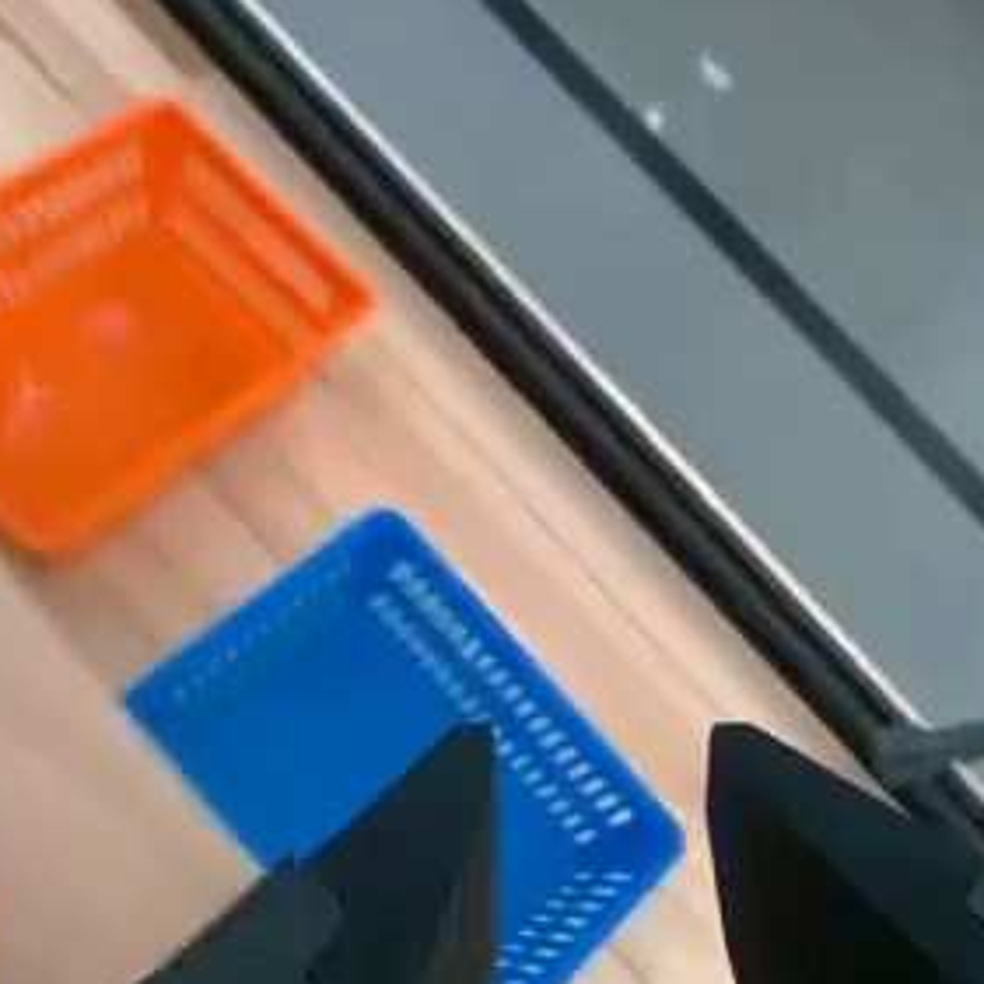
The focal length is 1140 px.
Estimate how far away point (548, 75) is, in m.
1.79
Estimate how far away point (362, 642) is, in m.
0.43
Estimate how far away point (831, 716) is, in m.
0.47
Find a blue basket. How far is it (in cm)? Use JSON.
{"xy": [365, 656], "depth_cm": 42.5}
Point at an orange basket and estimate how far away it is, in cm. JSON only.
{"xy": [78, 330], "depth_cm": 43.8}
